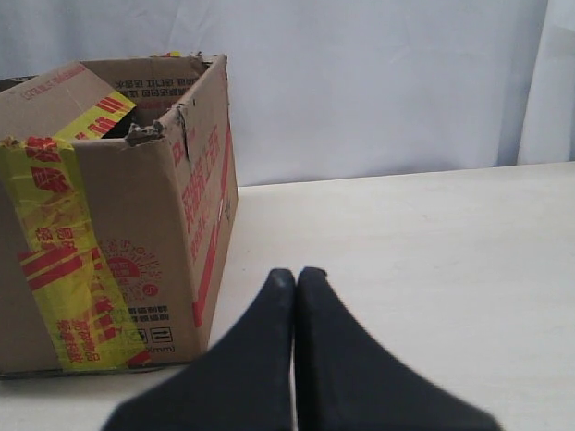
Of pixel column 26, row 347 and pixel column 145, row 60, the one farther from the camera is pixel column 145, row 60.
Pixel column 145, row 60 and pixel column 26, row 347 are 31 centimeters apart.
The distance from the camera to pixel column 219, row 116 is 44 centimeters.
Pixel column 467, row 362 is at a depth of 34 centimeters.
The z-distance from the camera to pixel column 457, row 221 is 53 centimeters.
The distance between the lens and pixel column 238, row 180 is 67 centimeters.
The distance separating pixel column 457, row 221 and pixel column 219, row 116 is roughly 29 centimeters.
